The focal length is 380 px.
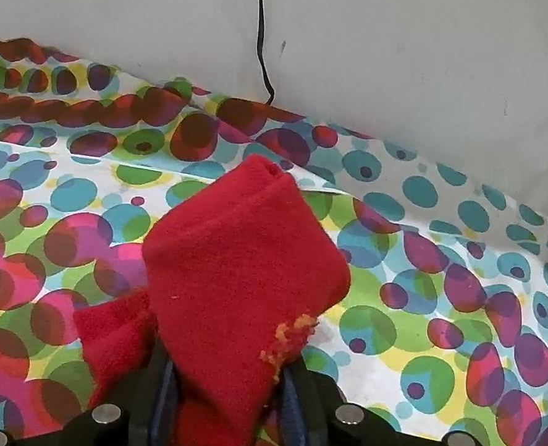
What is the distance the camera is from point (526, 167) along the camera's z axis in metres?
0.224

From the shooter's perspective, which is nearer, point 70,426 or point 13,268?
point 70,426

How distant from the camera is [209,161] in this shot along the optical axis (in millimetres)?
200

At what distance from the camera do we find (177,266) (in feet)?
0.285

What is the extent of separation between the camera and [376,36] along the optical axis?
0.194 metres

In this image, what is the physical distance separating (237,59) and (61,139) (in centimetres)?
11.9

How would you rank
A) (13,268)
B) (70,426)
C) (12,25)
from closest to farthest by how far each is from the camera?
(70,426) < (13,268) < (12,25)

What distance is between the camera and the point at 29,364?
0.110 metres

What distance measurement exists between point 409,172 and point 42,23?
0.910 ft

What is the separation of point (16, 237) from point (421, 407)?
18.9 centimetres

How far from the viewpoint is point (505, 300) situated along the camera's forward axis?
16.8cm

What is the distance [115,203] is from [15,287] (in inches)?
2.49

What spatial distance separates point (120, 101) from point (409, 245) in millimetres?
196

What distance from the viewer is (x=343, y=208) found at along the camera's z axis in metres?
0.181

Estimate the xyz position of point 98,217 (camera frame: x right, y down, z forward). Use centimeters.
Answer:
(-8.1, -0.3, 16.3)

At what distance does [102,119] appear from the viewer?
218mm

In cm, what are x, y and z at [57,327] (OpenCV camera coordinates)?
(-8.1, 3.9, 12.3)

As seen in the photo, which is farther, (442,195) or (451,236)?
(442,195)

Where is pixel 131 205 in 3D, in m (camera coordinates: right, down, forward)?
(-0.068, -0.009, 0.172)

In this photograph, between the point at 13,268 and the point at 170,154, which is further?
the point at 170,154

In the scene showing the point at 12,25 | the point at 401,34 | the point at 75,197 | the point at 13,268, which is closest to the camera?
the point at 13,268

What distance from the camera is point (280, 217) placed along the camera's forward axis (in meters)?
0.093

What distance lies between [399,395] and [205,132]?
16.2cm
